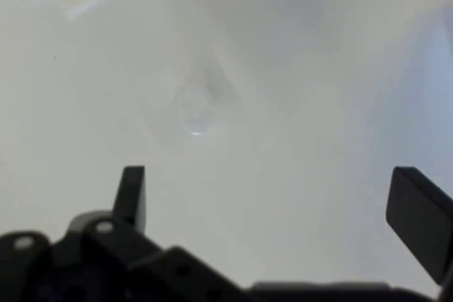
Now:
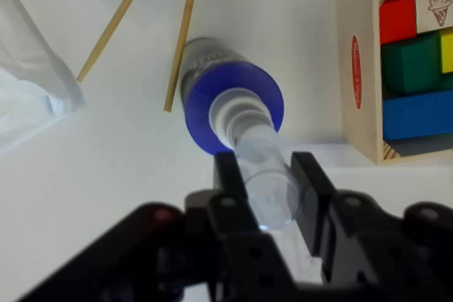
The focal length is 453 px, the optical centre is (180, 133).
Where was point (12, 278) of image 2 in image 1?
[93, 196]
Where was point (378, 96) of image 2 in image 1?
out of view
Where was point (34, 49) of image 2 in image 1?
out of view
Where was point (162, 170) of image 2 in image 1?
[310, 38]
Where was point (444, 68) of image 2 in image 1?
out of view
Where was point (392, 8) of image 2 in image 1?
out of view
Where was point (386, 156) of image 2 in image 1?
out of view
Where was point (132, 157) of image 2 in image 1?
[270, 18]
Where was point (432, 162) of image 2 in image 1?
out of view
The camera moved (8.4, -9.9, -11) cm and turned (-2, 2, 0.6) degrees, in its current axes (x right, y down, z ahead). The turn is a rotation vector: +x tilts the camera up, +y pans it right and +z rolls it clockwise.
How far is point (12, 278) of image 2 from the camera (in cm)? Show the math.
In image 1: (93, 196)
Lens distortion: small
Without the rotation = (93, 196) rotated by (2, -2, -0.6) degrees = (77, 181)
Shift in y = 181 - 278 = -97 px
Pixels from centre = 181 - 133 = 48 px
Depth = (focal length * move down - pixels from centre * move ahead) / shift = (453 * (-9.9) - 48 * (-11)) / (-97) = (-4484.7 - (-528)) / (-97) = -3956.7 / (-97) = 40.8 cm
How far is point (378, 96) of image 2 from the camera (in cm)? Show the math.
In image 1: out of view, so can't triangulate
Estimated depth: about 31.5 cm
